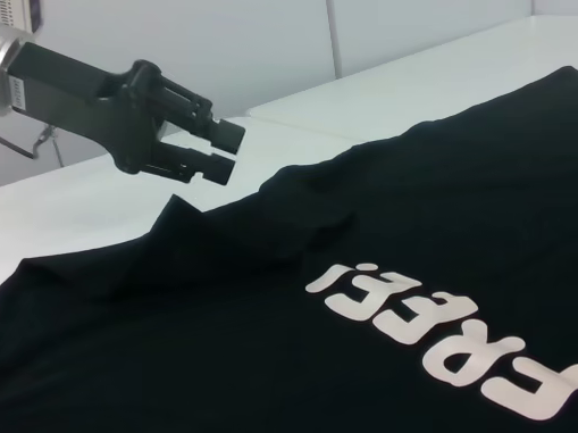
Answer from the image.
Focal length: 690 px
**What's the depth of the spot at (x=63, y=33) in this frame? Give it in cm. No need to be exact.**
83 cm.

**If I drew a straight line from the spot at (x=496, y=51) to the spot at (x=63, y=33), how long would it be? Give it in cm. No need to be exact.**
58 cm.

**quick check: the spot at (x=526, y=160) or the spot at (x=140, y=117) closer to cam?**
The spot at (x=140, y=117).

